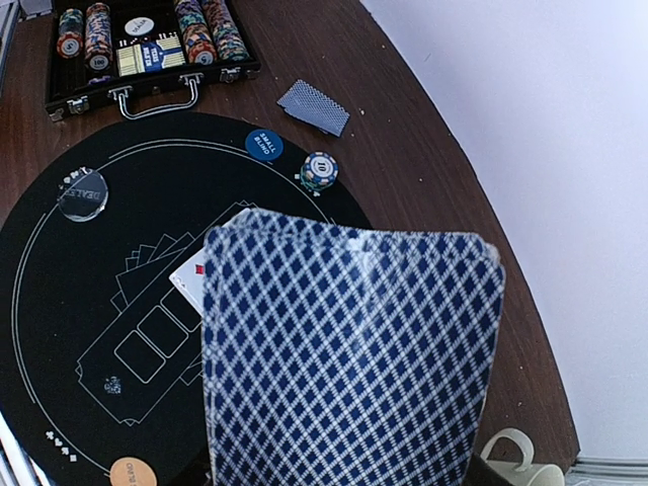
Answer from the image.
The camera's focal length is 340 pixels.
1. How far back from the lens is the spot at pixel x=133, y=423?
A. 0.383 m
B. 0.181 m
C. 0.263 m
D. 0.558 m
C
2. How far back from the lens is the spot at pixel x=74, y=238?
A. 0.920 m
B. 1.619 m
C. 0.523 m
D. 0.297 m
D
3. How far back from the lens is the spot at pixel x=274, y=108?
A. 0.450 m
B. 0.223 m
A
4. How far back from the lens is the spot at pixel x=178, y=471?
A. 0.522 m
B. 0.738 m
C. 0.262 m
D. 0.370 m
C
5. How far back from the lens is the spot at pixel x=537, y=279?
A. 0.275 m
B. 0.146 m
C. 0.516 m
C
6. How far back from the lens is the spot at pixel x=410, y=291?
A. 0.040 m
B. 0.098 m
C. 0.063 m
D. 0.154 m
C
